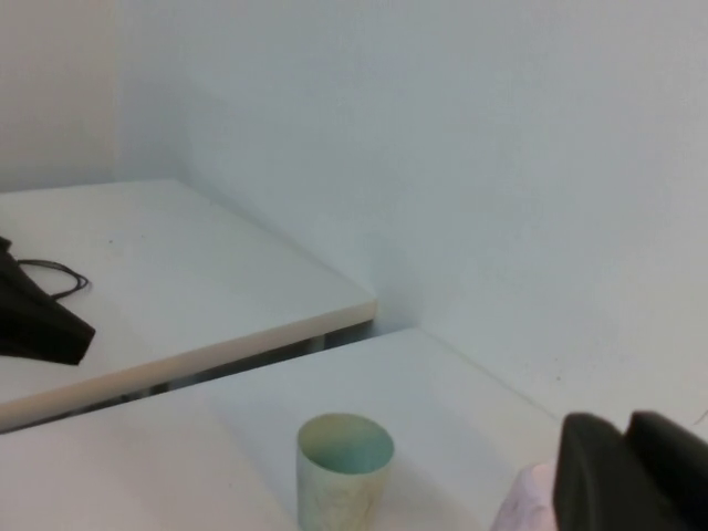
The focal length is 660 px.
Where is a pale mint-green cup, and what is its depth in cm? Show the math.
Location: (345, 450)
Opposite edges: (297, 472), (387, 472)
Size in pixels = 387 - 297 = 90 px
Real size ≈ 7.1 cm
Depth = focal length * real size / size in pixels = 660 * 7.1 / 90 = 52.1 cm
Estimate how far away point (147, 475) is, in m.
0.59
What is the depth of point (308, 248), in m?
1.05
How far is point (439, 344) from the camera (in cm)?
87.9
